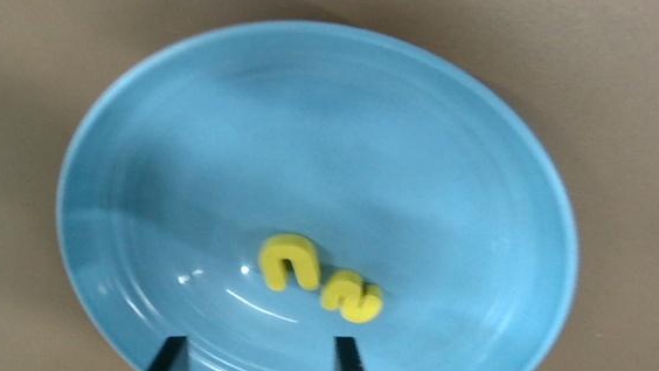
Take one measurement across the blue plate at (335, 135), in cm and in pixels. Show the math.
Real size ≈ 18.8 cm
Edge pixels: (73, 284), (553, 169)
Apparent size = √((553 − 73)² + (284 − 169)²) = 494 px
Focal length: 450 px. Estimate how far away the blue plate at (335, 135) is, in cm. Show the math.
Depth = focal length × real size / apparent size = 450 × 18.8 / 494 = 17.1 cm
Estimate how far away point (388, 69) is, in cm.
14.3
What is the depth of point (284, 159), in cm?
17.4
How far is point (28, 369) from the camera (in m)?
0.27
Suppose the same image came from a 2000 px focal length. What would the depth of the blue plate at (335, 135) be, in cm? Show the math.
Depth = focal length × real size / apparent size = 2000 × 18.8 / 494 = 76.1 cm
